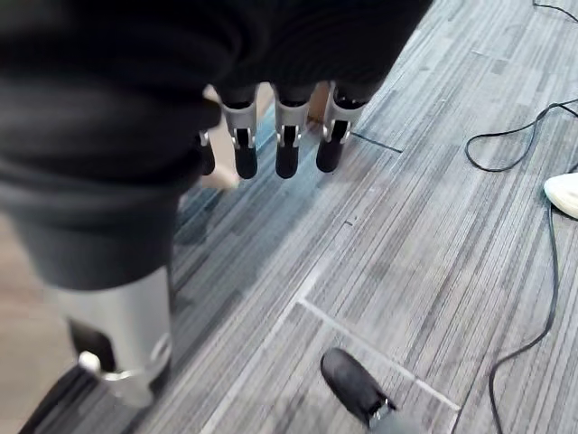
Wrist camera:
The spot at (554, 344) nearer to the lens than the spot at (247, 85)?
Answer:
no
Checking: how far is the spot at (497, 241) from my camera right now? Round it.
Answer:
70 cm
farther from camera: the spot at (310, 28) or the spot at (230, 225)?
Answer:
the spot at (230, 225)
The spot at (121, 268): more than 9 cm from the lens or not?
Answer:
no
Depth of the spot at (424, 393) from the viewer? Round it.
Answer:
56 cm
What is the distance between the spot at (310, 28) and the spot at (497, 241), measured point to point? Round it.
Answer:
82 cm
